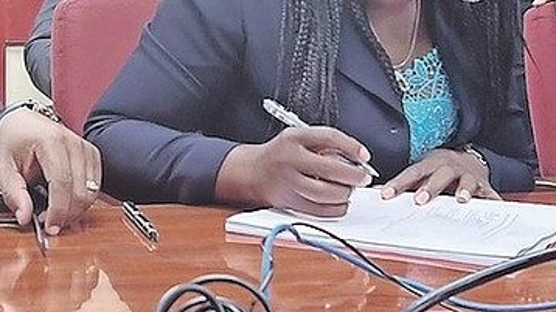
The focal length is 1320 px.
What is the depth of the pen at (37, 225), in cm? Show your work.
Edges: (37, 183), (43, 253)
Actual size across the view ~ 6.9 cm
Size in the image = sqrt((43 - 37)**2 + (253 - 183)**2) = 70 px
Depth = focal length * actual size / size in the image = 1320 * 6.9 / 70 = 130.1 cm
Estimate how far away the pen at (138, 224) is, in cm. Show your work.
Edges: (122, 202), (158, 241)
Actual size across the view ~ 5.2 cm
Size in the image = sqrt((158 - 122)**2 + (241 - 202)**2) = 53 px
Depth = focal length * actual size / size in the image = 1320 * 5.2 / 53 = 129.5 cm
